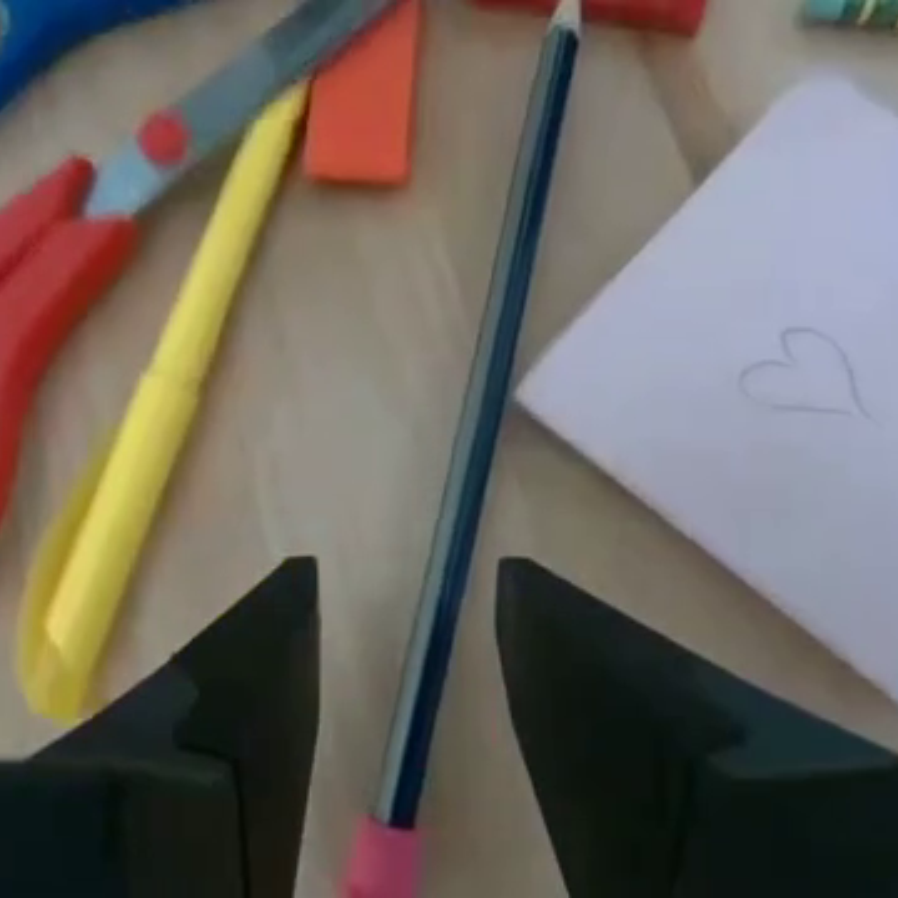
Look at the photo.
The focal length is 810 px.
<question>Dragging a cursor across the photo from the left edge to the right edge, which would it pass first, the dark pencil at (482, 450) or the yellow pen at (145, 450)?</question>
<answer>the yellow pen</answer>
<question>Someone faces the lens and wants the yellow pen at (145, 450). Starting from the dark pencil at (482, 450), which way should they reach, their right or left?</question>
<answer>right</answer>
